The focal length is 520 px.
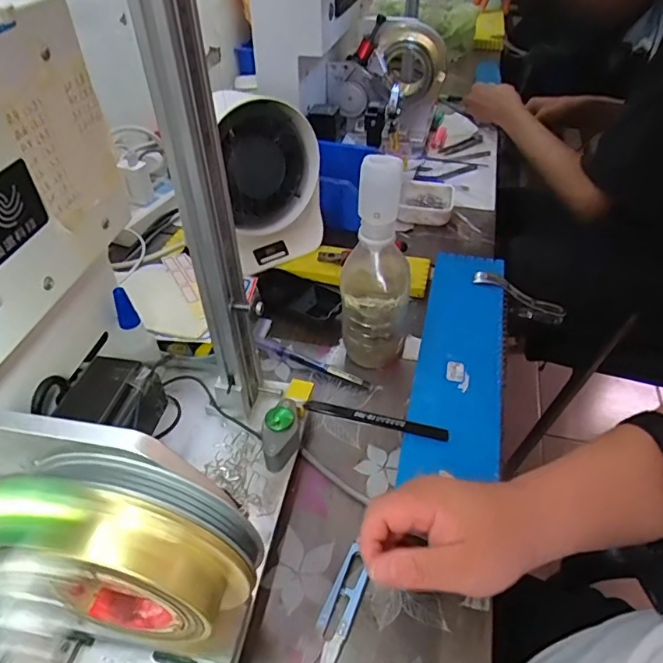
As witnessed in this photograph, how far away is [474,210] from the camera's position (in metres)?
0.764

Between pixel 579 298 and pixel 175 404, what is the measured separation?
0.660m

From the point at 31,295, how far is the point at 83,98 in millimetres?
131

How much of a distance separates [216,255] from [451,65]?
4.206 feet

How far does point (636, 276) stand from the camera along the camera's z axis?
0.794m

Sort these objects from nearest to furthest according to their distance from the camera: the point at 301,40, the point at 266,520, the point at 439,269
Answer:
1. the point at 266,520
2. the point at 439,269
3. the point at 301,40

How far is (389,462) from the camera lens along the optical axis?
0.467 meters

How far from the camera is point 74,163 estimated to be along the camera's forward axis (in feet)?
1.083

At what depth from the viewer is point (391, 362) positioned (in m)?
0.550

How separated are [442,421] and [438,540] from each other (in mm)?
158

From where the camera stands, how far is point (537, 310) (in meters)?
0.618

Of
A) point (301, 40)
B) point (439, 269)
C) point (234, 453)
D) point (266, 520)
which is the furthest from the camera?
point (301, 40)

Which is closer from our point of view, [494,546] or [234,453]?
[494,546]

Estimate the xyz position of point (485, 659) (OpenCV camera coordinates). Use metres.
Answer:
(0.103, 0.220, 0.353)

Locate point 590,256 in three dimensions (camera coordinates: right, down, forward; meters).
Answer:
(0.400, -0.115, 0.810)

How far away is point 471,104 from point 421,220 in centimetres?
38.3

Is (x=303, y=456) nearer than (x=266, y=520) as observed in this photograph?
No

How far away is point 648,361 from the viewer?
842mm

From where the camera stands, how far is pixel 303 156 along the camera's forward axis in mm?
625

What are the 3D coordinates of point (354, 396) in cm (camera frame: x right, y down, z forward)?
(2.3, 6.6, 52.3)

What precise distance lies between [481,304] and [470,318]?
29 millimetres

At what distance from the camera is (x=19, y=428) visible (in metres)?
0.238

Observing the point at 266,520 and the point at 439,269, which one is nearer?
the point at 266,520
